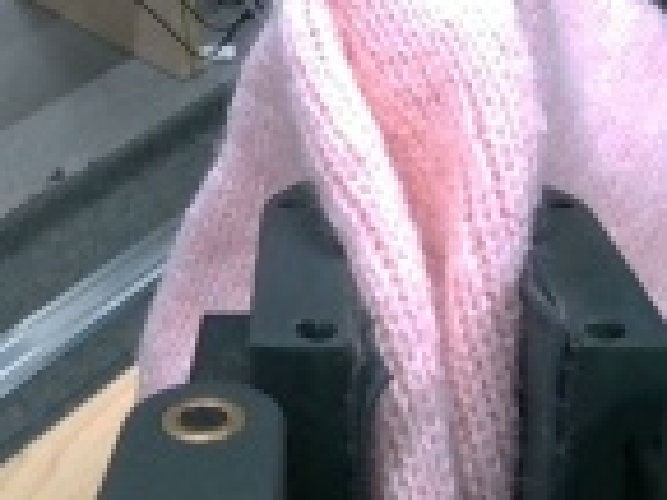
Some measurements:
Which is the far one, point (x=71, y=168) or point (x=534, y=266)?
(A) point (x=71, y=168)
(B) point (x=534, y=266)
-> (A) point (x=71, y=168)
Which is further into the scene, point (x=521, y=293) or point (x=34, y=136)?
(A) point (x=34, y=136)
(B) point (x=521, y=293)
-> (A) point (x=34, y=136)
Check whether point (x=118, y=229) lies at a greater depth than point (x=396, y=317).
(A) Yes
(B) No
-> (A) Yes
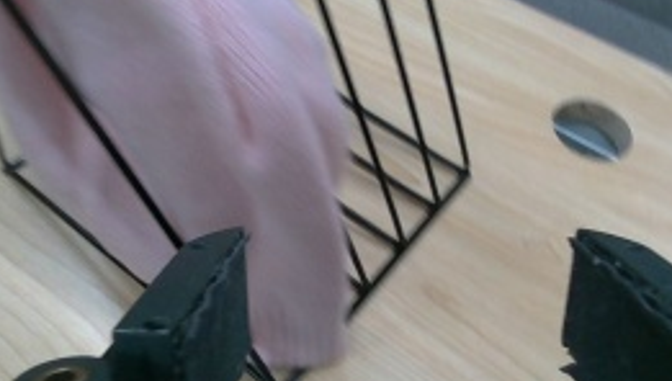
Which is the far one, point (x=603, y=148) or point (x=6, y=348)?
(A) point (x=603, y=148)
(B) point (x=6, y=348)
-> (A) point (x=603, y=148)
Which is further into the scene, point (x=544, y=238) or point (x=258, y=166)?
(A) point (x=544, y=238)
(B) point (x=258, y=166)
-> (A) point (x=544, y=238)
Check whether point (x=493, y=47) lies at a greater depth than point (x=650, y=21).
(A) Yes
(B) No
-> (B) No
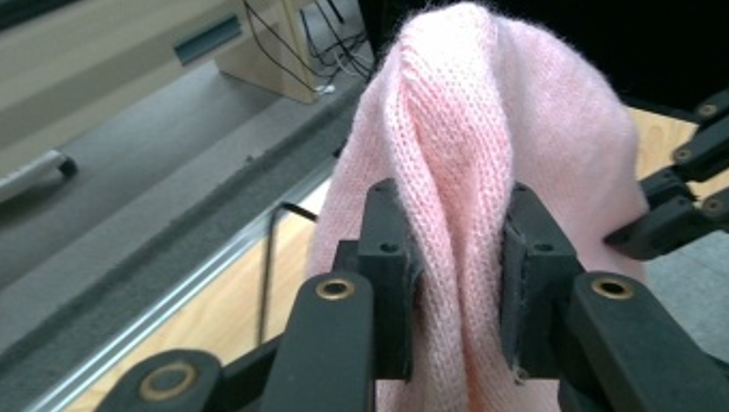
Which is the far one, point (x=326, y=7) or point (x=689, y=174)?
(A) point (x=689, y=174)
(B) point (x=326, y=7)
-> (B) point (x=326, y=7)
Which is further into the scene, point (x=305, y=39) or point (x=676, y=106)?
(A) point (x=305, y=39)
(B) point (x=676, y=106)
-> (A) point (x=305, y=39)
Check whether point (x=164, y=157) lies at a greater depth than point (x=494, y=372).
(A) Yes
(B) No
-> (A) Yes
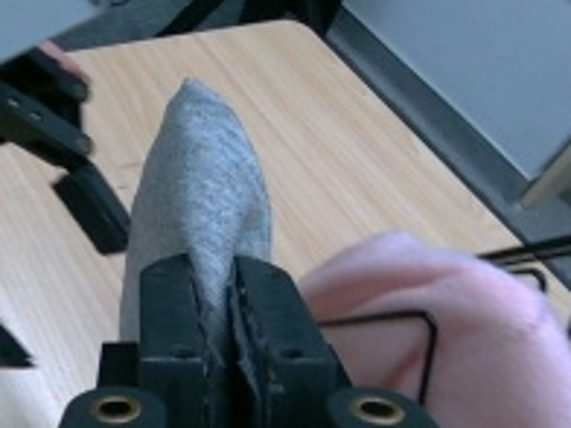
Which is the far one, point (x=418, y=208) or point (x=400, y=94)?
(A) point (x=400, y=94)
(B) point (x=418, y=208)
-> (A) point (x=400, y=94)
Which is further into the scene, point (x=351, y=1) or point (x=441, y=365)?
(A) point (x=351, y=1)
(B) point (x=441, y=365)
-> (A) point (x=351, y=1)
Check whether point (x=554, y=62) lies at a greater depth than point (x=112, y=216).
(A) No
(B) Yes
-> (B) Yes
